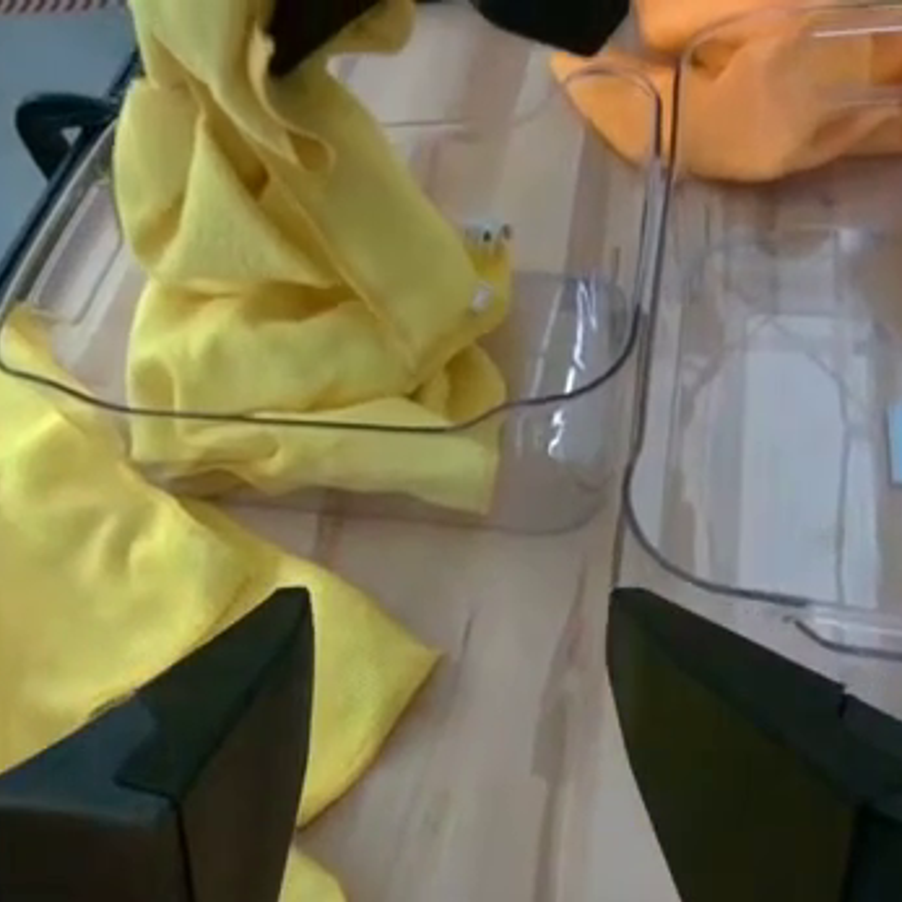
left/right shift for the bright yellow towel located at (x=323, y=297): Left 37 mm.
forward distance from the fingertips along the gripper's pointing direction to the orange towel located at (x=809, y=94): 331 mm.
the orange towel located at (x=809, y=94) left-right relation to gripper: Right.
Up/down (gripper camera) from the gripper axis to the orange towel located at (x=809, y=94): Up.
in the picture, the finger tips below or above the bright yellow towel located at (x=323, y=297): Below.
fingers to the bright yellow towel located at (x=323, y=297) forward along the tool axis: 251 mm.
